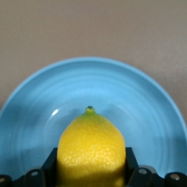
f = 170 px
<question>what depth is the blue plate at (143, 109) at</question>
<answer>Somewhere near 7 in.</answer>
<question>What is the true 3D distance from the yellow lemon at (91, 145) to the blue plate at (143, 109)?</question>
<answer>It comes to 3 in.</answer>
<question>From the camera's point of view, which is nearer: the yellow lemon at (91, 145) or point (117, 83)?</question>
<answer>The yellow lemon at (91, 145), I think.</answer>
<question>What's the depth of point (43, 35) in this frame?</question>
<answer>Point (43, 35) sits about 8 in away.</answer>
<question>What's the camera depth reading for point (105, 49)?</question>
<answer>Maybe 7 in.</answer>
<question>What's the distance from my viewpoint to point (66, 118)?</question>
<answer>That's 7 in.</answer>
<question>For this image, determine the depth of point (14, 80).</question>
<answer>The camera is 8 in from point (14, 80).</answer>
